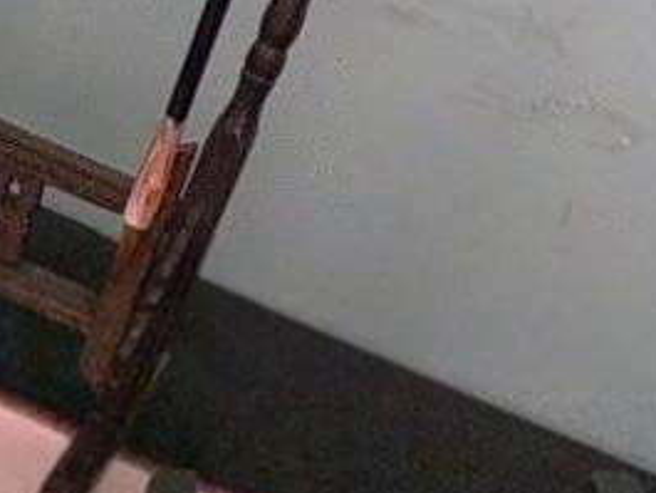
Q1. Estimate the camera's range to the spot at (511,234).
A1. 48.2 cm

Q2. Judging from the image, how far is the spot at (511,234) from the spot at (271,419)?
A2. 15.1 cm

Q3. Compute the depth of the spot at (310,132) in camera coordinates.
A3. 47.8 cm

